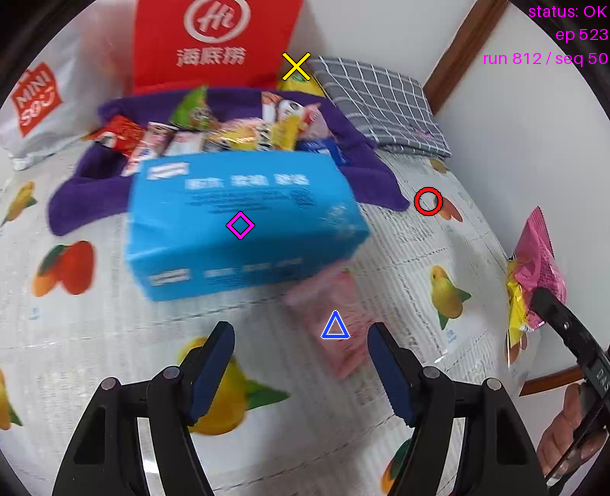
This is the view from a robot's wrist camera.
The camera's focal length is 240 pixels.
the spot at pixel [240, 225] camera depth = 12.3 cm.
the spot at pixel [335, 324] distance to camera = 14.7 cm.
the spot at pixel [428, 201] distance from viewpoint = 30.5 cm.
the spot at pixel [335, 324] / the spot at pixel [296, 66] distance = 46.6 cm.
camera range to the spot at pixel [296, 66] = 33.6 cm.
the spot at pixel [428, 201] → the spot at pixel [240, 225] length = 29.8 cm.
